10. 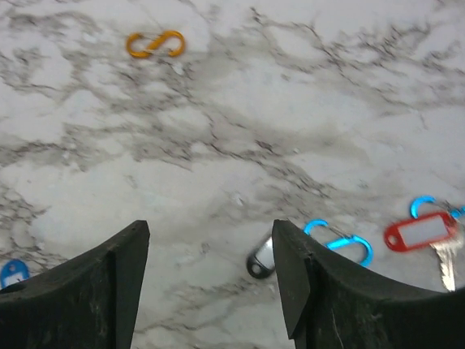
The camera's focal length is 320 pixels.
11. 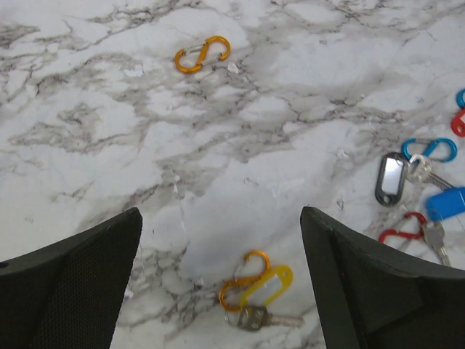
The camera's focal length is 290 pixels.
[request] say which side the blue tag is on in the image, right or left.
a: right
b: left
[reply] a
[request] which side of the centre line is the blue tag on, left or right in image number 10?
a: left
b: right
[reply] a
